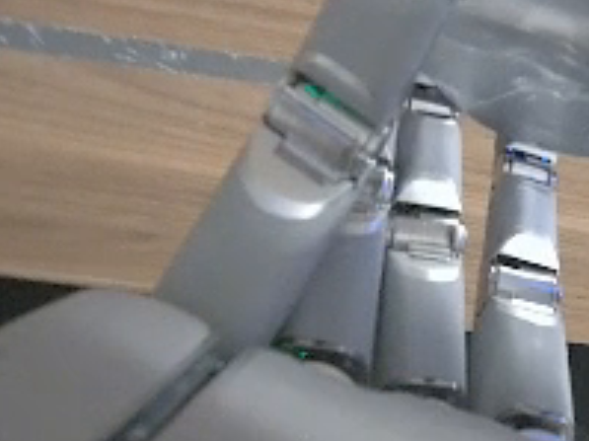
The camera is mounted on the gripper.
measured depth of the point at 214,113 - 0.285 m
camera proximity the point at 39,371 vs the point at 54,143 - The point at 39,371
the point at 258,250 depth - 0.088 m
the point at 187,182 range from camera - 0.317 m
